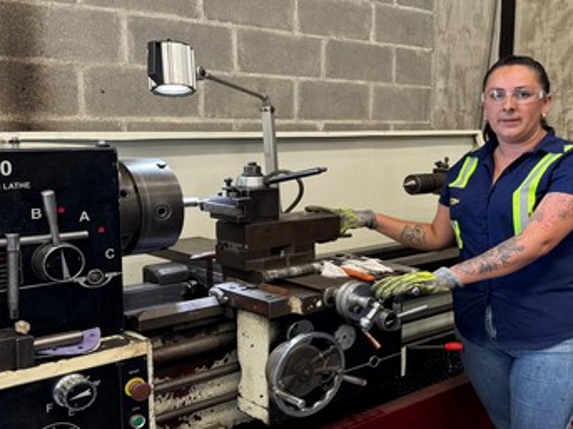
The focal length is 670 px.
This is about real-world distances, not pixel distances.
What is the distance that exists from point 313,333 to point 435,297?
51 centimetres

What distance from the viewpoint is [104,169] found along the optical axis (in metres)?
0.97

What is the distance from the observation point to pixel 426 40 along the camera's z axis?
8.27 feet

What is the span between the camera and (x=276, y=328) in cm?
120

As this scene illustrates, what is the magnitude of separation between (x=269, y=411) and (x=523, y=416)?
0.56 m

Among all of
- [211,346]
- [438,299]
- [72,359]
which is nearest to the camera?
[72,359]

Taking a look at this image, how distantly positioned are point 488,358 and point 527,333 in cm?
13

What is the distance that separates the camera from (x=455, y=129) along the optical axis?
265cm

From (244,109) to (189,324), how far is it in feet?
3.47

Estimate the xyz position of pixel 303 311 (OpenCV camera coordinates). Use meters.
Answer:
(0.03, 0.17, 1.18)

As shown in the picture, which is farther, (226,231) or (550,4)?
(550,4)

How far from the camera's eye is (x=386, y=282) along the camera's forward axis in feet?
4.07

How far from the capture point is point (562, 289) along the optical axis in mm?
1344

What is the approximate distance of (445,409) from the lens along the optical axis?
60.7 inches

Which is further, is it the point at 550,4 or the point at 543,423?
the point at 550,4

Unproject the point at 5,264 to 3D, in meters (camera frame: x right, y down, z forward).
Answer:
(-0.36, 0.06, 0.91)

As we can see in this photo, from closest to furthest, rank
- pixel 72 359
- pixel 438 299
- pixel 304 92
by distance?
pixel 72 359 → pixel 438 299 → pixel 304 92

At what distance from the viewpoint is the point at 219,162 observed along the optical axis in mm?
1965

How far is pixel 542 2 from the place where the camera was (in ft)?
8.91

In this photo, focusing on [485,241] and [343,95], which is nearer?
[485,241]

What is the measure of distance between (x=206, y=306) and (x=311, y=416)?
1.08 ft

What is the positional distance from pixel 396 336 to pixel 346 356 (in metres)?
0.15

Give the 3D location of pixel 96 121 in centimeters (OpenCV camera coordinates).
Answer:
(-51, -25, 186)
